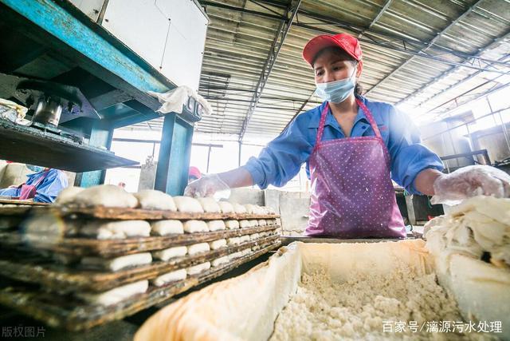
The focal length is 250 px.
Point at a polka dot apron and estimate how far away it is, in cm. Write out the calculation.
Location: (352, 187)
Edges: (328, 104), (362, 236)
Size in pixels = sqrt((362 - 328)^2 + (236 - 104)^2) = 136 px
Actual size: about 52.1 cm
Distance = focal length * actual size / size in pixels = 250 * 52.1 / 136 = 95.8 cm
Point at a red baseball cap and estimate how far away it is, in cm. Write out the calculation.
Location: (330, 42)
Edges: (303, 49), (358, 44)
Size in pixels = sqrt((358 - 303)^2 + (49 - 44)^2) = 55 px
Actual size: about 21.5 cm
Distance = focal length * actual size / size in pixels = 250 * 21.5 / 55 = 97.7 cm
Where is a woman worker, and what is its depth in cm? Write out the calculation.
Location: (352, 156)
Edges: (192, 182), (508, 194)
Size in pixels = sqrt((508 - 192)^2 + (194 - 182)^2) = 316 px
Actual size: about 123.0 cm
Distance = focal length * actual size / size in pixels = 250 * 123.0 / 316 = 97.3 cm
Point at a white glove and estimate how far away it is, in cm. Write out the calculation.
Location: (205, 186)
Edges: (184, 192), (224, 182)
Size in pixels = sqrt((224 - 184)^2 + (192 - 182)^2) = 41 px
Actual size: about 14.4 cm
Distance = focal length * actual size / size in pixels = 250 * 14.4 / 41 = 87.8 cm
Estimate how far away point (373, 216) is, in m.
0.925
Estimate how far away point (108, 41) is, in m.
0.842
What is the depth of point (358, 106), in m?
1.073
